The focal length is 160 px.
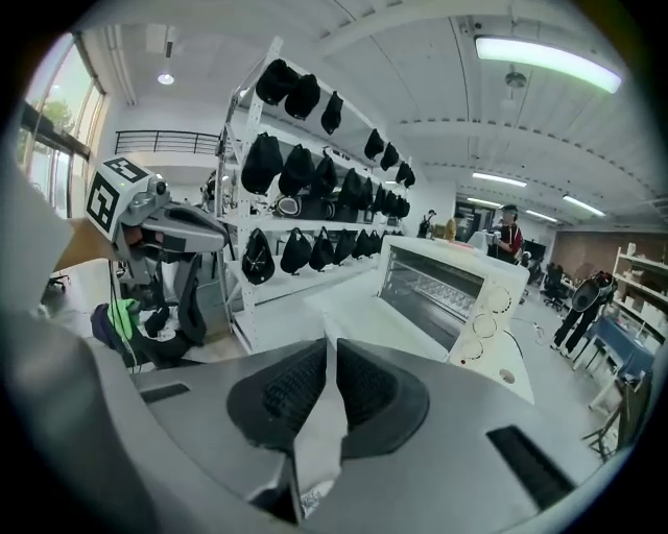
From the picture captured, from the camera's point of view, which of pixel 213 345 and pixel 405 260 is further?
pixel 213 345

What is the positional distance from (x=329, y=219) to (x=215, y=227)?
1.09 m

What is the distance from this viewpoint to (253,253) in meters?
0.64

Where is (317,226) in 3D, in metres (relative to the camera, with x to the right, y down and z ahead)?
(-0.094, -0.224, 0.925)

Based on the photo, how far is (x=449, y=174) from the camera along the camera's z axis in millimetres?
3736

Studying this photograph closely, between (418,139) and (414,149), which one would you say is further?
(414,149)

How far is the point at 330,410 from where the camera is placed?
75.9 centimetres

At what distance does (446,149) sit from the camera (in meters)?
2.54

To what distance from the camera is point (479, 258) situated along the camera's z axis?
1.043 ft

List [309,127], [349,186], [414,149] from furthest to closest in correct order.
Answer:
[414,149] > [309,127] > [349,186]

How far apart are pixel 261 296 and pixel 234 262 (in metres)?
0.53

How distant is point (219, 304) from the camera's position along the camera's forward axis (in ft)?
3.89

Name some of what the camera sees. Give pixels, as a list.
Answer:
- wire rack (444, 292)

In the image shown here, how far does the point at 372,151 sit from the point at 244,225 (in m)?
1.09

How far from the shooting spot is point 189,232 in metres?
0.14

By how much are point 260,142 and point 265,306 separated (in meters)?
1.37

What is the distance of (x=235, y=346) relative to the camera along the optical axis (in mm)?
1128

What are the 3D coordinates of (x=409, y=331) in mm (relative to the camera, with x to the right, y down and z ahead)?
(232, 204, 434)
